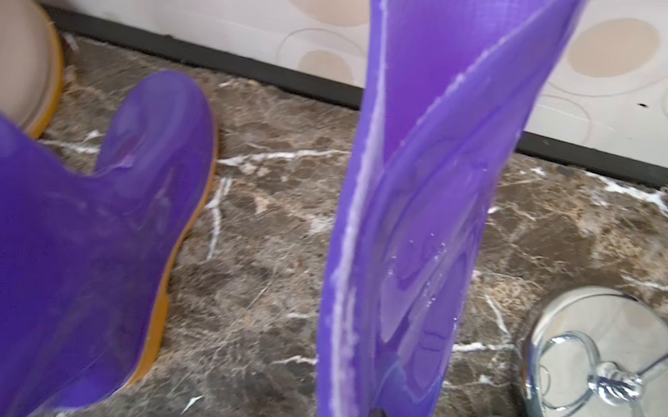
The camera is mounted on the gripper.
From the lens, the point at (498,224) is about 333 millimeters away.
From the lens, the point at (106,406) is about 292 millimeters away.
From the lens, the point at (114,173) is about 255 millimeters away.
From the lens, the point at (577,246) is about 328 millimeters away.
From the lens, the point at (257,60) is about 393 millimeters away.
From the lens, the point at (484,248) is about 326 millimeters away.
